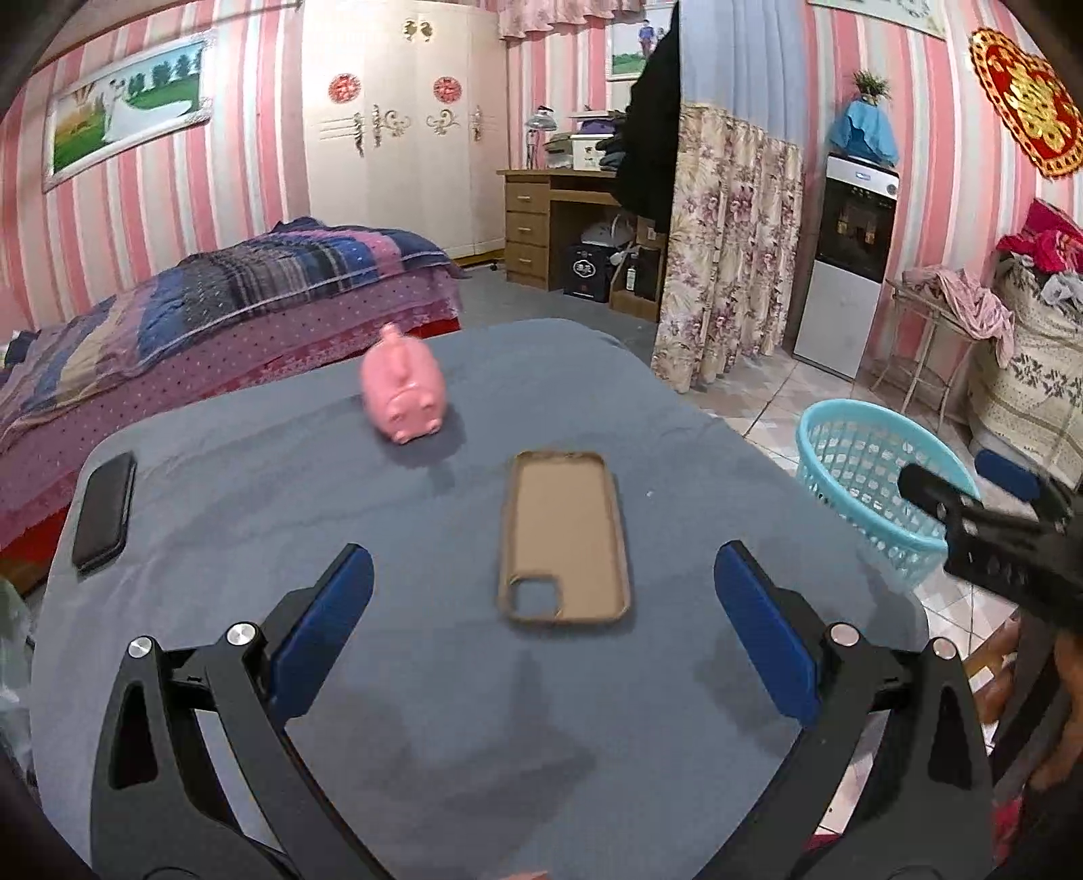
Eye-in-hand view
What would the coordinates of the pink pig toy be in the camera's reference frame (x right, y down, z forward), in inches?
[-4.3, -1.2, 12.8]

